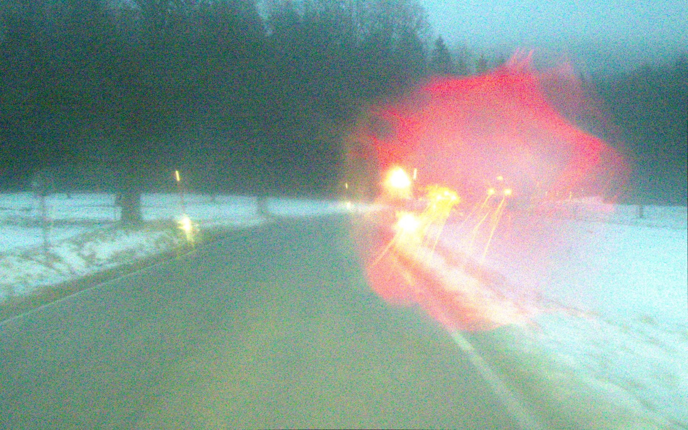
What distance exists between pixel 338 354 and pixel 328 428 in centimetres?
340

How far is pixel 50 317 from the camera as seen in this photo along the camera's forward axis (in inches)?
561

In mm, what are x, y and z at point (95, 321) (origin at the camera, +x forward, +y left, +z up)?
(13891, 2788, -1242)

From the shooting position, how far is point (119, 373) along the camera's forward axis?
10193mm

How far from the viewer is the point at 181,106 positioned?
44049mm

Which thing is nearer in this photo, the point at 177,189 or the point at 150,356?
the point at 150,356

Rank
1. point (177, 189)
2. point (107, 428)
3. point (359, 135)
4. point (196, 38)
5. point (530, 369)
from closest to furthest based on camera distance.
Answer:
point (107, 428), point (530, 369), point (177, 189), point (196, 38), point (359, 135)

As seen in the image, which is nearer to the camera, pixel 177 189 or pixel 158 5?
pixel 177 189

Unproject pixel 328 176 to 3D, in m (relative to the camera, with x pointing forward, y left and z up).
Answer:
(56.85, 0.62, 1.55)

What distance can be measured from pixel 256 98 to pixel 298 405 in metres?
68.2

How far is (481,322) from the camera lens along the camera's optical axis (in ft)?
47.8

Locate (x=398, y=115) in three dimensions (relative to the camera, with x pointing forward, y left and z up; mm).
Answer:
(56709, -2617, 4365)

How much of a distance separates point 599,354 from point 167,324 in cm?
468

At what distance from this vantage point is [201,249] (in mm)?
37978

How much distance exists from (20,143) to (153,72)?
520 centimetres

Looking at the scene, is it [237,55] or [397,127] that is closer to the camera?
[237,55]

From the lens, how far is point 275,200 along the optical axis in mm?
76938

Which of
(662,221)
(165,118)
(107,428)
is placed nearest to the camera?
(662,221)

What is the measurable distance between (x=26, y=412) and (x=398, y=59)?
49.0 m

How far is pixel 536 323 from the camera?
14.4 metres

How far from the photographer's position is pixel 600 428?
8225mm

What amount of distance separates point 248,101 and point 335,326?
60.9 m

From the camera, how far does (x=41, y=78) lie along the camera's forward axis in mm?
42647
